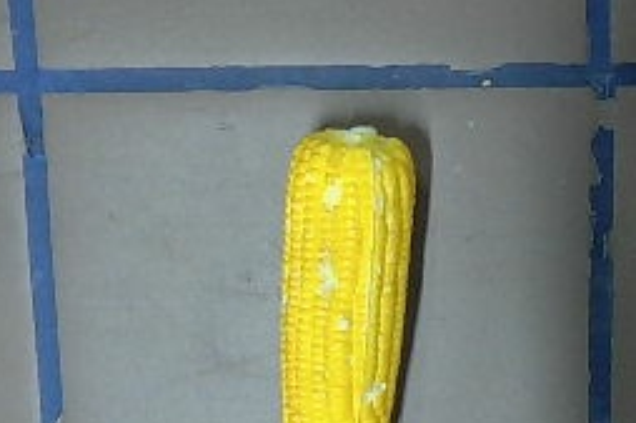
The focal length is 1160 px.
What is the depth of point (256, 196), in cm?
49.3
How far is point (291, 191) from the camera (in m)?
0.466
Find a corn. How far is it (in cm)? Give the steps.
Location: (351, 178)
Edges: (280, 341), (398, 348)
Size in the image = sqrt((398 - 280)^2 + (348 - 341)^2) = 118 px
Actual size: about 4.8 cm
Distance from the camera = focal length * actual size / size in the image = 1160 * 4.8 / 118 = 47.2 cm
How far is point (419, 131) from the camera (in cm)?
48.8
